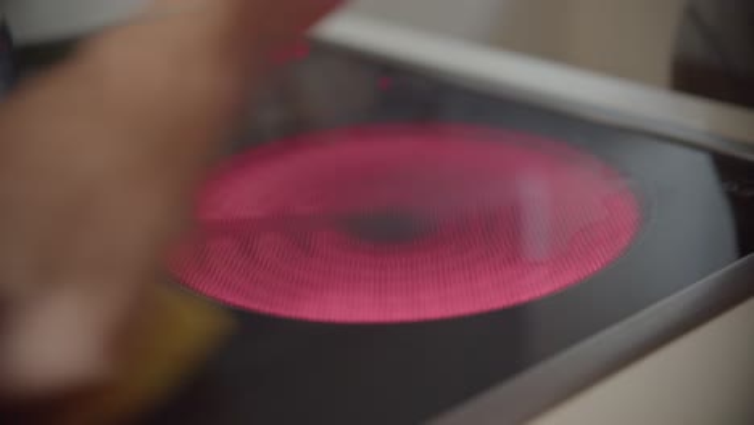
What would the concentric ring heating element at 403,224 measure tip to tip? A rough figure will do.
195mm
